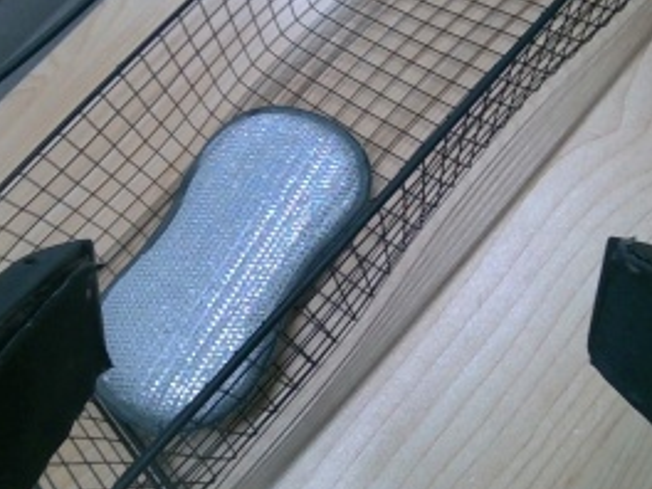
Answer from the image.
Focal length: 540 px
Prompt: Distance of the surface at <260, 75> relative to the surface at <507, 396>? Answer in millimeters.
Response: About 223 millimeters

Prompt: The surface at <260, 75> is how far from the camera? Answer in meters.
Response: About 0.323 meters

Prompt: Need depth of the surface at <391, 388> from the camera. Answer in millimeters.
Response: About 237 millimeters

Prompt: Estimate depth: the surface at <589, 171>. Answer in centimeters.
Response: About 25.3 centimeters

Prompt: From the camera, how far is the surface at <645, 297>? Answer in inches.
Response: About 3.3 inches

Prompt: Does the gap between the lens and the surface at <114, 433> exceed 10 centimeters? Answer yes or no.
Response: Yes

